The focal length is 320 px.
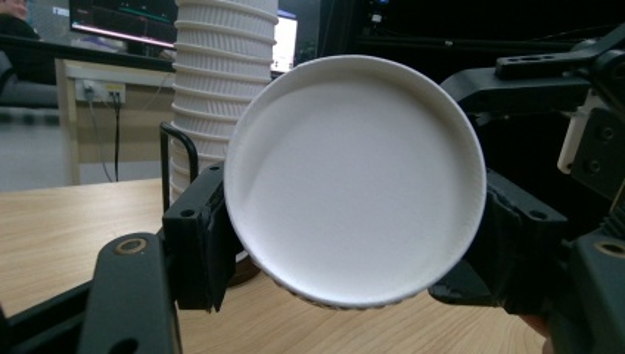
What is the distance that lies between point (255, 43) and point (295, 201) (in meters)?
0.187

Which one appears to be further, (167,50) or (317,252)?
(167,50)

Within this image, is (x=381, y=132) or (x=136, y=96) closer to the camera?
(x=381, y=132)

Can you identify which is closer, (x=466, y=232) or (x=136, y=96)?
(x=466, y=232)

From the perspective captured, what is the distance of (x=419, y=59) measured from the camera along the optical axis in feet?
4.491

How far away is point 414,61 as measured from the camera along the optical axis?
1.386 m

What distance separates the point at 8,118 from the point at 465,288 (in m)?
3.935

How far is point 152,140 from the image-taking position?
1.468 metres

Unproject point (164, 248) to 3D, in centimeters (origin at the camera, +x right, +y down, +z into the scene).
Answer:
(-3.4, 1.7, 7.4)

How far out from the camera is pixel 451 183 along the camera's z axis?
0.083m

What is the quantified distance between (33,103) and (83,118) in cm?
199.3

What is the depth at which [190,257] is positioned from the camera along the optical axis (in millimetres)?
73

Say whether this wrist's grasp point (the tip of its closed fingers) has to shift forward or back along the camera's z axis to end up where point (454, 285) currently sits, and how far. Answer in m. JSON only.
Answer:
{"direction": "forward", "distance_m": 0.041}

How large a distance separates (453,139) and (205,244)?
6.9 cm

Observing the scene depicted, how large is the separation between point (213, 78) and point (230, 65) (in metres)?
0.016

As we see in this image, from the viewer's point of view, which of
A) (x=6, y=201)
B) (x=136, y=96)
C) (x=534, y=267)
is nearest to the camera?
(x=534, y=267)

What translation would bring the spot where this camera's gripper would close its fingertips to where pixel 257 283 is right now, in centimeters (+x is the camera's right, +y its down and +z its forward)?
(-6.0, 9.4, 17.7)

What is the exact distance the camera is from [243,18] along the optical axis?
224 mm

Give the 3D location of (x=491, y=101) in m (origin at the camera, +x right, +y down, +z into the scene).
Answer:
(0.046, -0.020, 0.081)

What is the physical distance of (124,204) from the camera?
0.387 m

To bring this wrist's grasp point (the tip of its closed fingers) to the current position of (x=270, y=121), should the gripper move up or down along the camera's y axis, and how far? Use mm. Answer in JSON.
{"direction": "up", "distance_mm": 18}

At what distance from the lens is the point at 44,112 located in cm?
307.7

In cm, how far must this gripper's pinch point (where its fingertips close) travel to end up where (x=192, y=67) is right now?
17.5

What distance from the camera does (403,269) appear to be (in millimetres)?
80

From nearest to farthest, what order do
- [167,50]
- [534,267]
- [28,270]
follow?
[534,267]
[28,270]
[167,50]

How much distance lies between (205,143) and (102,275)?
0.192m

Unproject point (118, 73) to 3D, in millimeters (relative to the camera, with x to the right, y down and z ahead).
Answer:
(-786, -422, 1287)
